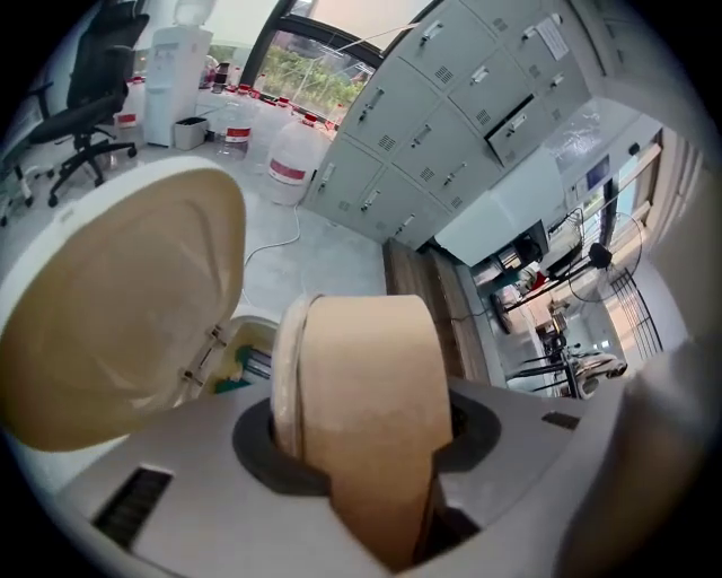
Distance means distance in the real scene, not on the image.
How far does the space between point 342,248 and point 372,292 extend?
0.329 meters

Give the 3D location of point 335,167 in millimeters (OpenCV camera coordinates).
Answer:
(-159, -657, 818)

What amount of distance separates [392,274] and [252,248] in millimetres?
784

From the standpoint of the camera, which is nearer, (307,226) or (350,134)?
(350,134)

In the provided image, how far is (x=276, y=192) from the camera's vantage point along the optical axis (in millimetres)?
848

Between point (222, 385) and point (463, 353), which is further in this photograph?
point (463, 353)

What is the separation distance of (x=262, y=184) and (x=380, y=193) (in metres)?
0.722

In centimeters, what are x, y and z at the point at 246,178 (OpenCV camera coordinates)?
(-76.0, -69.8, 85.9)

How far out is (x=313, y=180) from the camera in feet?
2.932

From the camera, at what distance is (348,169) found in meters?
0.831

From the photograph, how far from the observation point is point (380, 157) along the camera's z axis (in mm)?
778

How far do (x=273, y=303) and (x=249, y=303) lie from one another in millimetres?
93

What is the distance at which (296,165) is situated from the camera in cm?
74.6

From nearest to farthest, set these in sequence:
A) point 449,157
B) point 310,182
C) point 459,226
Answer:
point 449,157 < point 310,182 < point 459,226

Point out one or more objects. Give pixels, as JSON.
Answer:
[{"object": "trash bin", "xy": [251, 335]}, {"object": "container", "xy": [372, 395]}]

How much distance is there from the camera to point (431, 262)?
125.3cm

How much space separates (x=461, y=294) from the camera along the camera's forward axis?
1.230 m

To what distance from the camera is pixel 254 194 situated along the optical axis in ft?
2.765
